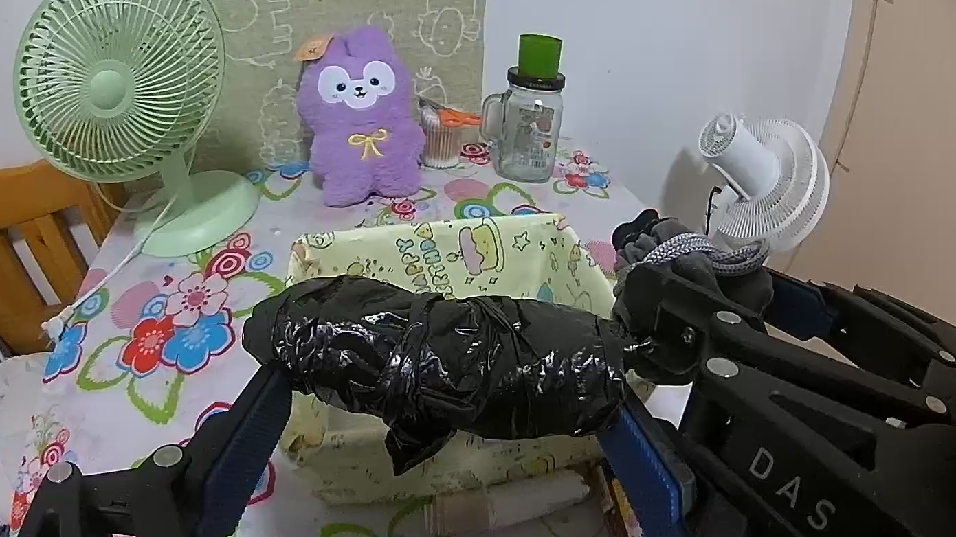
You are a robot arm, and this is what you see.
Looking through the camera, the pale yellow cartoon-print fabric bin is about thirty centimetres away.
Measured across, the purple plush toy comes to fourteen centimetres.
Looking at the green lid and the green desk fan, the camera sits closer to the green desk fan.
